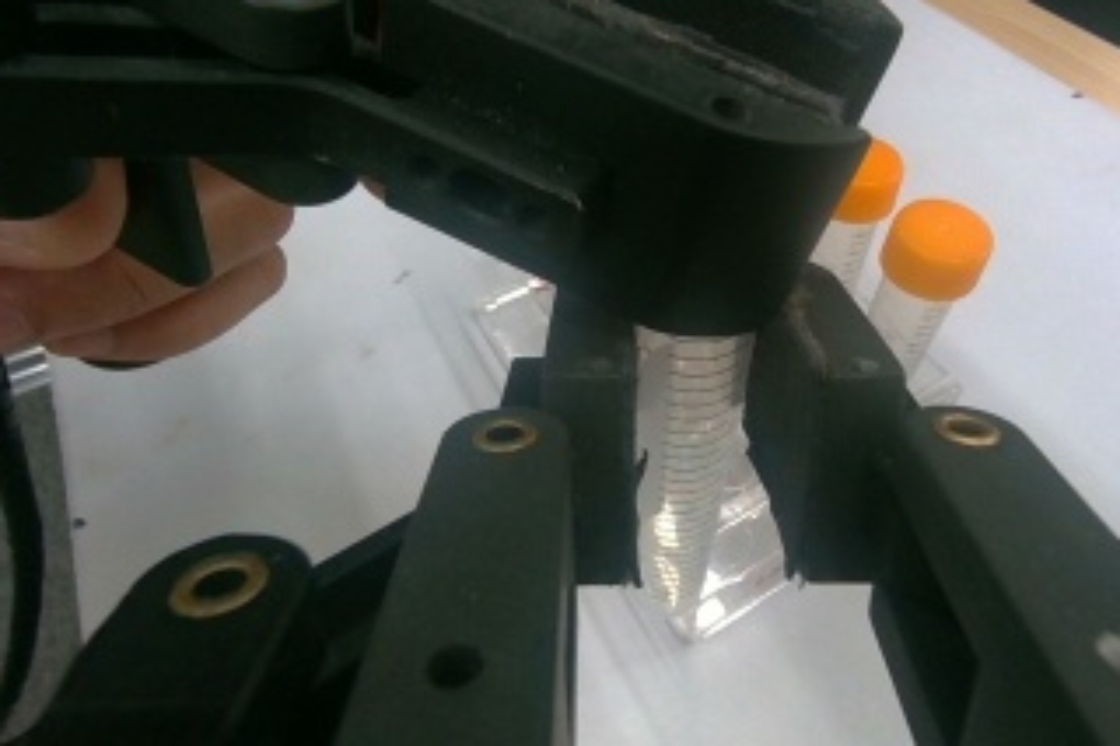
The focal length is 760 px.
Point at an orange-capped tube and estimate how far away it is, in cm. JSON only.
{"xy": [939, 243], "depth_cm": 15.5}
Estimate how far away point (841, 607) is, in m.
0.227
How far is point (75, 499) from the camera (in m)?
0.247
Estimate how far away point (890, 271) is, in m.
0.161
